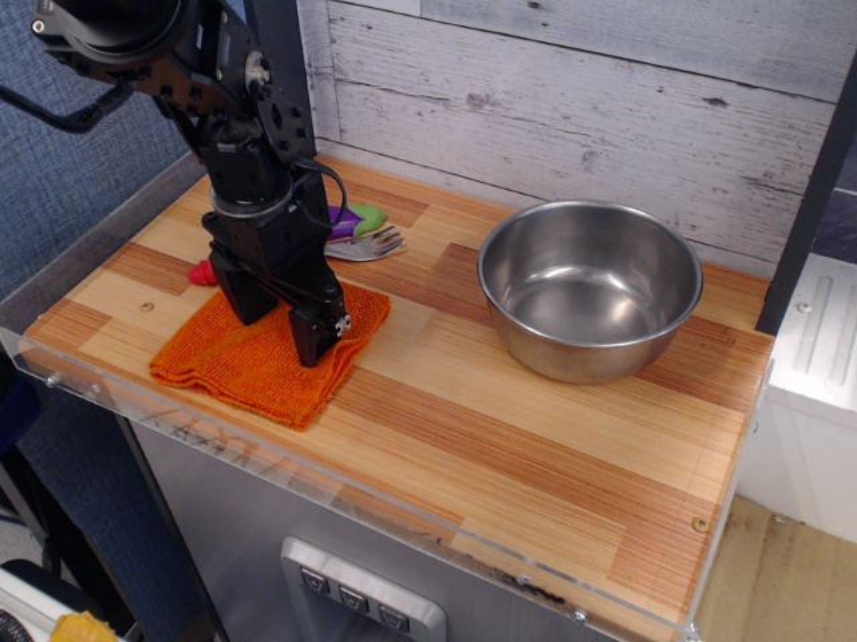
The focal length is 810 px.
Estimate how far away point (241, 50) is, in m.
0.333
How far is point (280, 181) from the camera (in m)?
0.400
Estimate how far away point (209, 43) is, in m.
0.315
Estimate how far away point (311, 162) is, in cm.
41.2
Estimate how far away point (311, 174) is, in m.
0.407
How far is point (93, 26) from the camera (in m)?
0.267
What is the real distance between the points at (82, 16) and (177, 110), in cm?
9.3
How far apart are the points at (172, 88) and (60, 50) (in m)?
0.044
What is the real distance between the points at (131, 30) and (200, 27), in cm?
4.9
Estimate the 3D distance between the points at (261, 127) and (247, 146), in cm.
1.4
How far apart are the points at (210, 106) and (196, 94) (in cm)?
1.5
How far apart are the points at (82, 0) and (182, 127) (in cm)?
11.2
